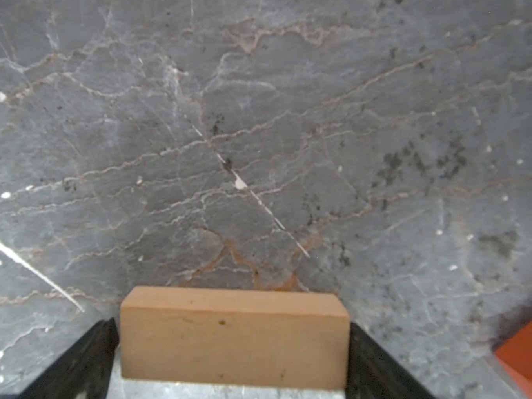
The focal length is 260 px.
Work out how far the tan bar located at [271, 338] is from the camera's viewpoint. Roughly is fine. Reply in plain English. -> It's 0.08 meters away.
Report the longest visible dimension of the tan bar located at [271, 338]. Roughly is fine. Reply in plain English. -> It's 0.07 meters long.
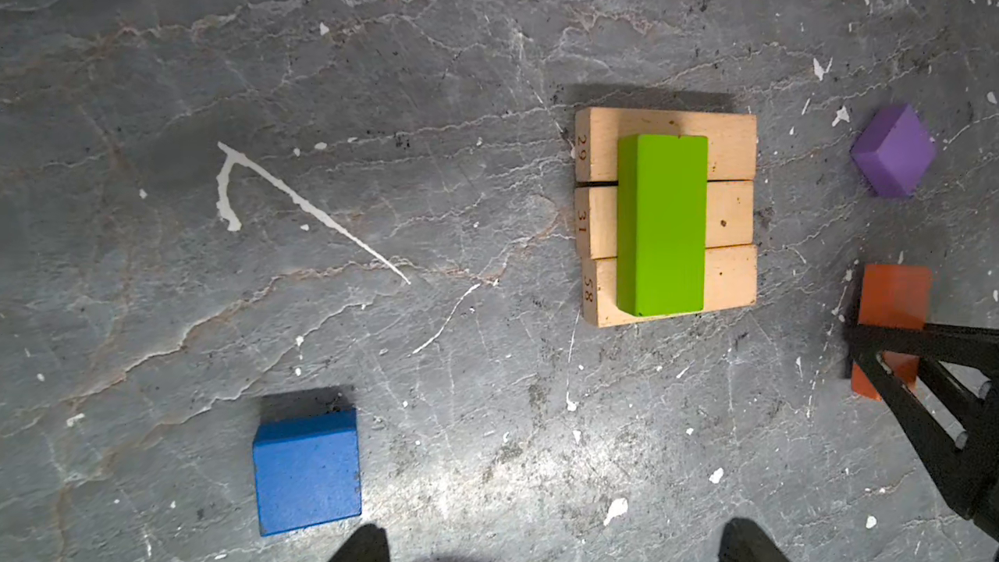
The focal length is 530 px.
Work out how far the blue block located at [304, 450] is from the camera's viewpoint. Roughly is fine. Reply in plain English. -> It's 0.16 meters away.
